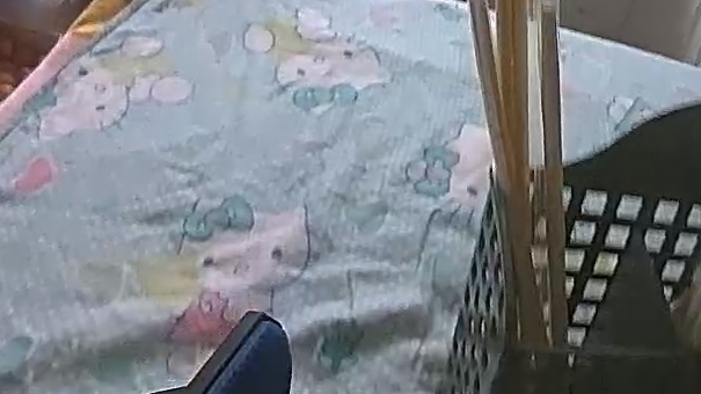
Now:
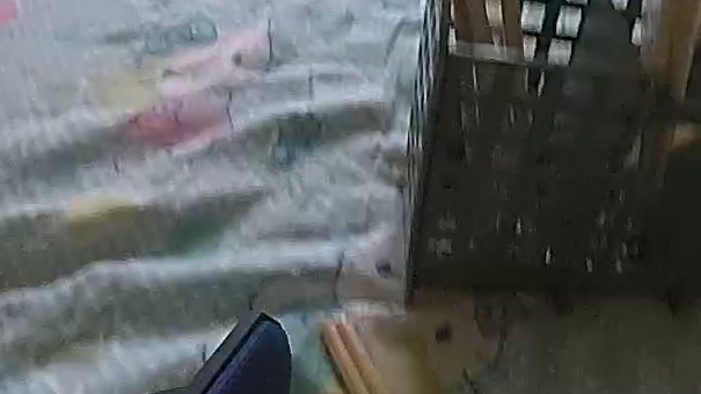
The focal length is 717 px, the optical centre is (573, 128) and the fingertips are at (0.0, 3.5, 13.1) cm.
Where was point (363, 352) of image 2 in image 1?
out of view
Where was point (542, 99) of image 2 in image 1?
[591, 373]
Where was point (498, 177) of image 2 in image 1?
out of view
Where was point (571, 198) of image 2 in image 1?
out of view
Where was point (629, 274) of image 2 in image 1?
out of view
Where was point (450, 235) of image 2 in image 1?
out of view
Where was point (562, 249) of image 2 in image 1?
out of view
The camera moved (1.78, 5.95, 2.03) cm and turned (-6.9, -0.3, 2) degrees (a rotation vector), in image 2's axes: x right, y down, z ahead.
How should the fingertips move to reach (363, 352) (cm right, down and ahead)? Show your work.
In image 1: out of view, so can't triangulate
Depth by eye ≈ 22.1 cm
Right of the camera ≈ -6.9 cm
Down from the camera ≈ 7.4 cm
Offset = (right, down, depth) - fingertips = (-6.9, 7.4, 22.1) - (0.0, 3.5, 13.1) = (-6.9, 3.9, 9.0) cm
Would closing now pinch that exact spot? no
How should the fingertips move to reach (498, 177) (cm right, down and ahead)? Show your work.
In image 1: out of view, so can't triangulate
Depth by eye ≈ 22.1 cm
Right of the camera = (x - centre x) · depth / focal length = (498 - 573) · 22.1 / 717 = -2.3 cm
Down from the camera = (y - centre y) · depth / focal length = (177 - 128) · 22.1 / 717 = 1.5 cm
Offset = (right, down, depth) - fingertips = (-2.3, 1.5, 22.1) - (0.0, 3.5, 13.1) = (-2.3, -2.0, 9.0) cm
Would closing now pinch that exact spot? no
